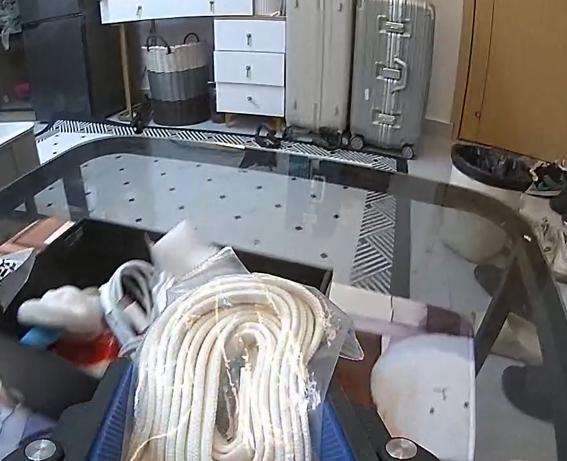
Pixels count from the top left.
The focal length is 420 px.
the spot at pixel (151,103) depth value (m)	2.2
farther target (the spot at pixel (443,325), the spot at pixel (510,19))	spot at pixel (510,19)
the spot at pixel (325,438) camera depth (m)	0.1
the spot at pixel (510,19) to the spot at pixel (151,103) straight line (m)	2.0
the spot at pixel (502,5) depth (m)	1.8
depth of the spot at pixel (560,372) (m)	0.3
